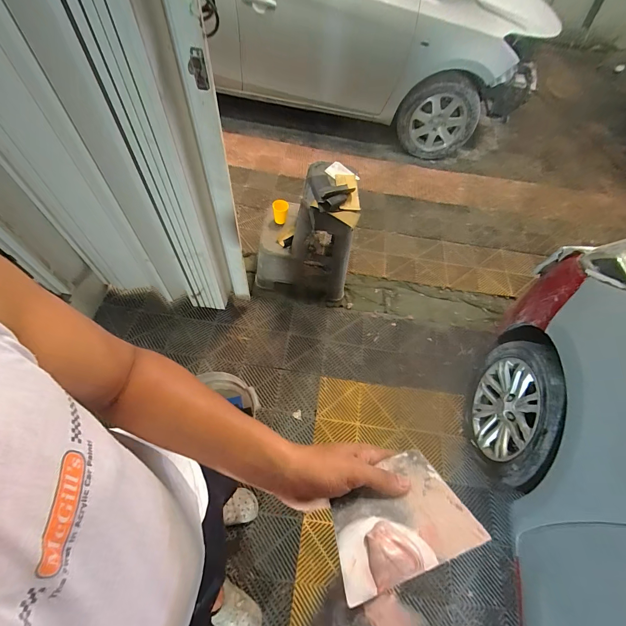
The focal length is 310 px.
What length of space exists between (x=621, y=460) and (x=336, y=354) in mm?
1095

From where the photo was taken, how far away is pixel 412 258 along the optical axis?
6.503 feet

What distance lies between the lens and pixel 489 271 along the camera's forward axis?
6.598 feet

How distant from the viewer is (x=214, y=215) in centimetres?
115.8

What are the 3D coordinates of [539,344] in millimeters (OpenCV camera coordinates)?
(849, 118, 1158)

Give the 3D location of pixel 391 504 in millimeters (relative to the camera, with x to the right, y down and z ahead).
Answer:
(81, 198, 319)

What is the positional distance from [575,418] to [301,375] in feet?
3.46

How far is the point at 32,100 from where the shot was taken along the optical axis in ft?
2.73

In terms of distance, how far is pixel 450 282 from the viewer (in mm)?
1948

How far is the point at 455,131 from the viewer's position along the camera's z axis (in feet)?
7.72

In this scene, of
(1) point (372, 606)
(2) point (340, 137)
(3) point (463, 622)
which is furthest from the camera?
(2) point (340, 137)

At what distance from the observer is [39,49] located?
672 mm

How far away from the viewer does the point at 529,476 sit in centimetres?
101.6

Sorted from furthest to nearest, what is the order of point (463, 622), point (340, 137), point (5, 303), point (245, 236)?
point (340, 137), point (245, 236), point (463, 622), point (5, 303)

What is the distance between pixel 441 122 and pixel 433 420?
210.1 cm

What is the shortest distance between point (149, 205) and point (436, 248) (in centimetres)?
176.8

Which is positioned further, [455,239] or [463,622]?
[455,239]

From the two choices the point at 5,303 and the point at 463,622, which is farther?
the point at 463,622

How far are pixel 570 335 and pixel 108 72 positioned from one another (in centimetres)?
149.1

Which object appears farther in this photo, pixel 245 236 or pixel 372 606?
pixel 245 236

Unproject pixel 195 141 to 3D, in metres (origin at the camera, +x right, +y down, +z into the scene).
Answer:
(-0.341, -0.498, 0.898)

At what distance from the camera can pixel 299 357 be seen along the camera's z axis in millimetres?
1620

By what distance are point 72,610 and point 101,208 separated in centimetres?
127.5
